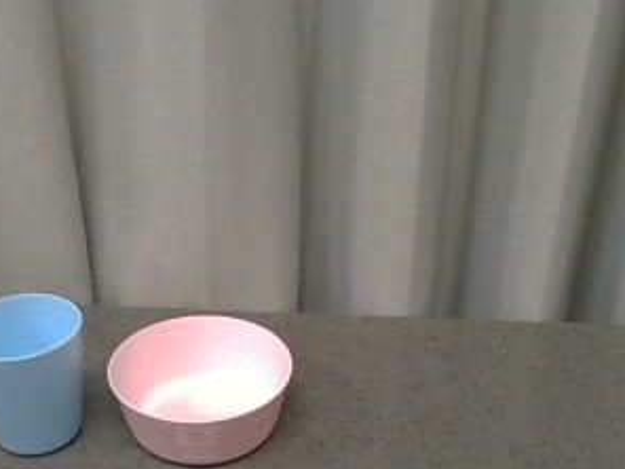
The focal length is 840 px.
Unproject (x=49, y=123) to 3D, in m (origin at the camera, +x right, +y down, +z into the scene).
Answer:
(-0.199, -0.083, 0.633)

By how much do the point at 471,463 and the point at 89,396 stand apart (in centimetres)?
26.7

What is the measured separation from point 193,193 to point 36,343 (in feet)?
0.56

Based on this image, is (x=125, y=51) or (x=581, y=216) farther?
(x=581, y=216)

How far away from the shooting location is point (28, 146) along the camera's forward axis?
0.64 m

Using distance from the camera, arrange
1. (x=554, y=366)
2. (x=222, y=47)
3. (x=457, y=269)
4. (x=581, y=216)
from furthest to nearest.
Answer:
(x=457, y=269), (x=581, y=216), (x=554, y=366), (x=222, y=47)

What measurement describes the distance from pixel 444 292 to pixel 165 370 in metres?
0.26

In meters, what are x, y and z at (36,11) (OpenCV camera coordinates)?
(-0.195, -0.157, 0.596)

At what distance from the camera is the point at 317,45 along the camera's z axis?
640mm

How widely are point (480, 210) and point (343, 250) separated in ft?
0.38

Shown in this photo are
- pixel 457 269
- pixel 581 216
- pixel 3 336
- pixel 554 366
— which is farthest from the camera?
pixel 457 269

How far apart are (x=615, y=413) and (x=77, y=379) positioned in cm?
36.6

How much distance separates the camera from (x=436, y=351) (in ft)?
2.14

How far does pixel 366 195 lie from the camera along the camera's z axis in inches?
26.33

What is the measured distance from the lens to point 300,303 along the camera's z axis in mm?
730

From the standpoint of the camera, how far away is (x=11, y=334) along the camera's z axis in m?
0.54

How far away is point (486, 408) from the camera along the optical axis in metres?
0.59

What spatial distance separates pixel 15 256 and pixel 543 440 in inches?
17.09

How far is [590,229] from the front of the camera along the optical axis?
70.7 centimetres

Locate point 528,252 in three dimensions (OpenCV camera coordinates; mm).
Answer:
(173, 16, 690)

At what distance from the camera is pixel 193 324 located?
0.60 meters

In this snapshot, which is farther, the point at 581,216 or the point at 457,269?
the point at 457,269

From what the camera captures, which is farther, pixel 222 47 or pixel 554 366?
pixel 554 366
